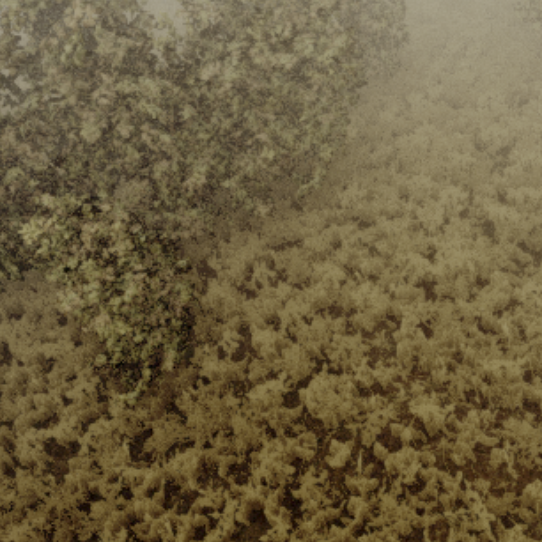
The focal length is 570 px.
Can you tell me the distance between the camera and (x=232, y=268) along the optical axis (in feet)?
33.9

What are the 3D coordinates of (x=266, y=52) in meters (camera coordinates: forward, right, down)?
(9.19, -0.07, -3.73)

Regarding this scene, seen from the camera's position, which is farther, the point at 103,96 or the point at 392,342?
the point at 103,96

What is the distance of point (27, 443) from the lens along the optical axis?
8.96 meters

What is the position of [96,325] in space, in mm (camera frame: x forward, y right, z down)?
(8384, -2453, 699)

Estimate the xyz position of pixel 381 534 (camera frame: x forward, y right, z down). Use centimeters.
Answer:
(673, 125, 286)

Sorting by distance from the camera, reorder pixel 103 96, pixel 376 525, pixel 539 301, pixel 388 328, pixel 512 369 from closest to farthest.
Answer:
1. pixel 376 525
2. pixel 512 369
3. pixel 539 301
4. pixel 388 328
5. pixel 103 96

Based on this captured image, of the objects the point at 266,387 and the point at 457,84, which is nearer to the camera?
the point at 266,387

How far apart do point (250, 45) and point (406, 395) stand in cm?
629

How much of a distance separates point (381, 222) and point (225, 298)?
9.84 ft

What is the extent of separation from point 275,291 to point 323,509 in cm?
358

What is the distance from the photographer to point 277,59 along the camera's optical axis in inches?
367

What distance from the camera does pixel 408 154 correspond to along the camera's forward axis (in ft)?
36.2

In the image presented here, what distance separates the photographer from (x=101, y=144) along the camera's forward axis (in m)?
10.3

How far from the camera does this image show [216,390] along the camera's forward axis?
839cm

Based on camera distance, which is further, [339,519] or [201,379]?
[201,379]

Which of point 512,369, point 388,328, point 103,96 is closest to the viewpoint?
point 512,369

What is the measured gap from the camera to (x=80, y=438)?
827 cm

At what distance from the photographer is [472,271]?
29.8ft

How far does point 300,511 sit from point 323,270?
378cm

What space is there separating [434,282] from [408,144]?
3.64 meters

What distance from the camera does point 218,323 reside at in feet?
30.7

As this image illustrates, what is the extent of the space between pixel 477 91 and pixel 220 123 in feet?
21.8
